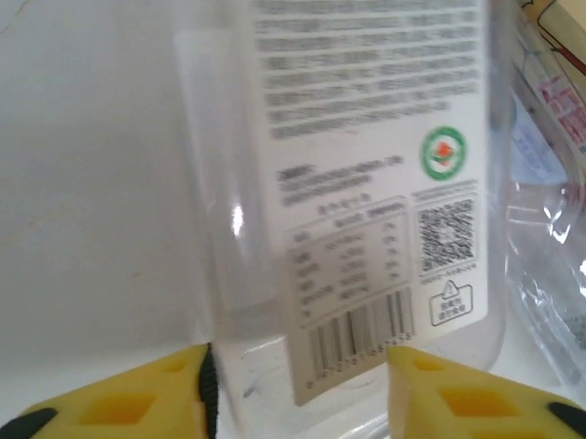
Are the camera and the surface at x=427, y=382 separated by more than 4 cm? Yes or no?
=> yes
With the surface at x=571, y=125 as zero, what's the depth of the surface at x=559, y=325? Round it.
=> Close to 3 cm.
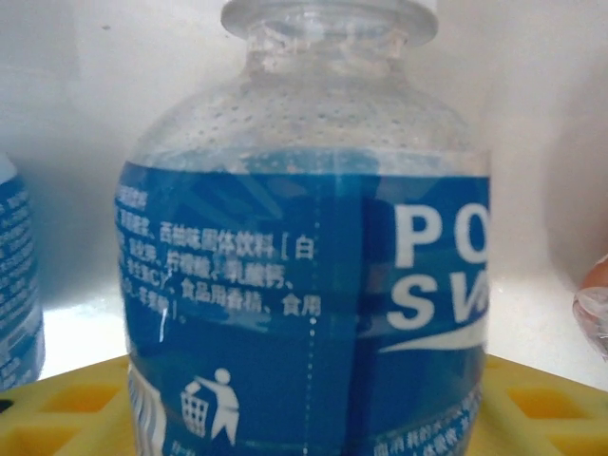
Are the camera and the blue-labelled bottle @ x=304, y=275 separated by more than 3 cm? Yes or no?
=> yes
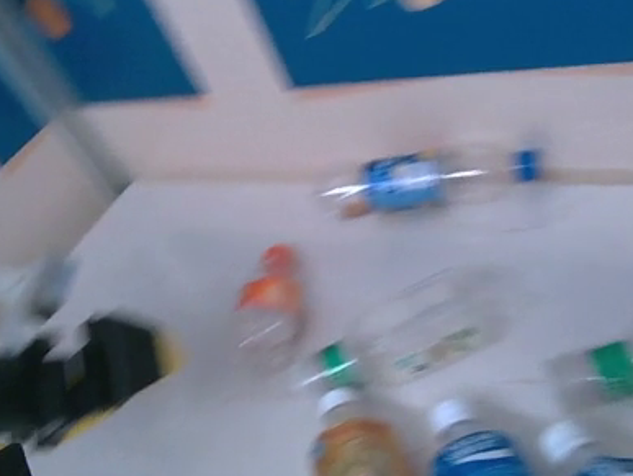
Are the camera and the surface at x=270, y=435 separated by more than 70 cm? Yes or no?
=> no
